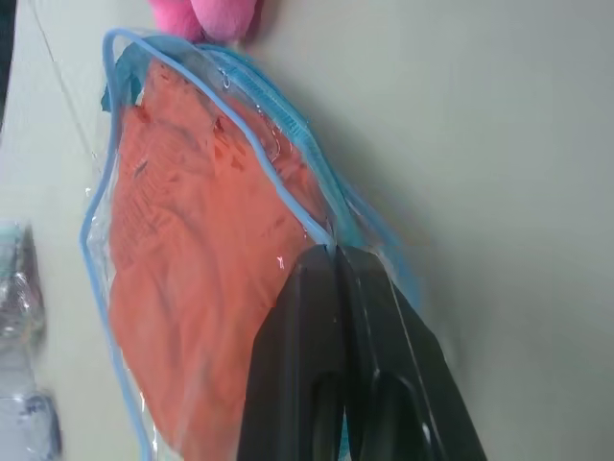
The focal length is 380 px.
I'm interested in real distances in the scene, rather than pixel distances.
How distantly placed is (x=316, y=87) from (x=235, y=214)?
5.9 centimetres

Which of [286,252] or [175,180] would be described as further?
[175,180]

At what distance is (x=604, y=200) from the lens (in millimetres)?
86

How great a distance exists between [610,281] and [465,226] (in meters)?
0.035

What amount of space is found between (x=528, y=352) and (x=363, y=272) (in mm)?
55

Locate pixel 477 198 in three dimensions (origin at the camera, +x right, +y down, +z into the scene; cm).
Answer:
(4.7, -0.9, 10.5)

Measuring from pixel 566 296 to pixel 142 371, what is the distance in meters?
0.140

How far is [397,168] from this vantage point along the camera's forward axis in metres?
0.119

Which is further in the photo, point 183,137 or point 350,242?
point 183,137

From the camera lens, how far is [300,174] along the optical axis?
11.5 cm

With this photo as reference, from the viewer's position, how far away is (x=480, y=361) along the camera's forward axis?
10.4cm

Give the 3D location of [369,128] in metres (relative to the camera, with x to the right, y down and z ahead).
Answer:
(0.021, -0.035, 0.127)

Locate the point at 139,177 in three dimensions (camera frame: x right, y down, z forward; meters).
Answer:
(-0.074, -0.024, 0.167)

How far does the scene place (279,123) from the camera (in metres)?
0.125

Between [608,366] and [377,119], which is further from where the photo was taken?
[377,119]

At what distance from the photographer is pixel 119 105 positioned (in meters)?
0.186

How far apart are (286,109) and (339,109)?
0.066 feet

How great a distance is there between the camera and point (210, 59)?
0.478 feet

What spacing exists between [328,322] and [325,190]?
5.5 centimetres

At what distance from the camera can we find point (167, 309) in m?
0.142

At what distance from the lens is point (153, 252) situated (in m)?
0.153
